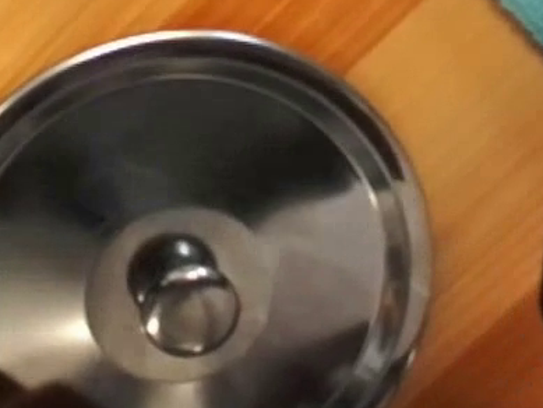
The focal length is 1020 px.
what is distance of the spot at pixel (448, 64) to the camera
Answer in a sentence.
The distance between the lens and the spot at pixel (448, 64) is 0.197m.

Determine whether the spot at pixel (465, 180) or the spot at pixel (14, 88) is closer to the camera. Answer in a sentence.
For the spot at pixel (465, 180) versus the spot at pixel (14, 88), closer to the camera is the spot at pixel (14, 88).

How far into the scene is the lid at (282, 165), counting from the camera? Answer in a sentence.
Along the camera's viewing axis, the lid at (282, 165) is 0.189m out.

How long would a straight line from the lid at (282, 165) to the spot at pixel (112, 76) be? Answer in a sentence.
Between the lid at (282, 165) and the spot at pixel (112, 76), the distance is 0.035m.

How far is the spot at pixel (112, 76) from me, looking through this camera? Answer in a sentence.
In camera coordinates, the spot at pixel (112, 76) has a depth of 0.178m.

